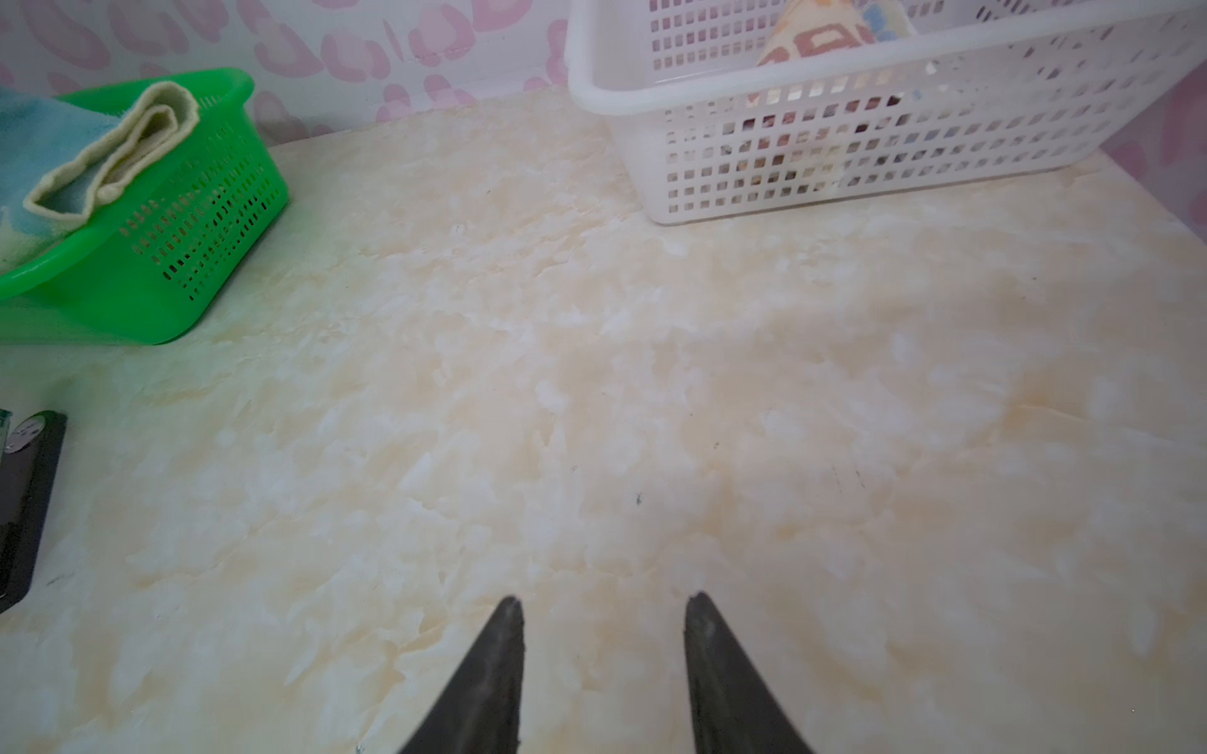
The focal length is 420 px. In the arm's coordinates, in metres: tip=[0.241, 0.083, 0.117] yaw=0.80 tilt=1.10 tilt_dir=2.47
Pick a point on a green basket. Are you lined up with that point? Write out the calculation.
Green basket: at (195, 261)
Going straight down, the gripper lands at: (646, 657)
Gap right in the image ≈ -0.343 m
Gap up in the image ≈ 0.260 m
Image right, in the arm's axes = (cos(yaw), sin(yaw)) = (cos(0.80), sin(0.80)) = (0.697, 0.717)
Image up, in the arm's axes = (-sin(yaw), cos(yaw)) = (-0.717, 0.697)
Move = gap right × image right + gap up × image up = -0.343 × (0.697, 0.717) + 0.260 × (-0.717, 0.697) = (-0.425, -0.065) m
Goal = tip + move = (0.241, 0.083) + (-0.425, -0.065) = (-0.184, 0.018) m
Length of the move = √((-0.425)² + (-0.065)²) = 0.430 m
Lined up (within 0.02 m)? 0.430 ≥ 0.02, so no
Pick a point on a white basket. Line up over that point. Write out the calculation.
White basket: at (849, 183)
Going straight down, the gripper lands at: (646, 657)
Gap right in the image ≈ 0.154 m
Gap up in the image ≈ 0.243 m
Image right, in the arm's axes = (cos(yaw), sin(yaw)) = (cos(0.80), sin(0.80)) = (0.697, 0.717)
Image up, in the arm's axes = (-sin(yaw), cos(yaw)) = (-0.717, 0.697)
Move = gap right × image right + gap up × image up = 0.154 × (0.697, 0.717) + 0.243 × (-0.717, 0.697) = (-0.067, 0.280) m
Goal = tip + move = (0.241, 0.083) + (-0.067, 0.280) = (0.174, 0.363) m
Length of the move = √((-0.067)² + 0.280²) = 0.288 m
Already lined up (within 0.02 m)? 0.288 ≥ 0.02, so no
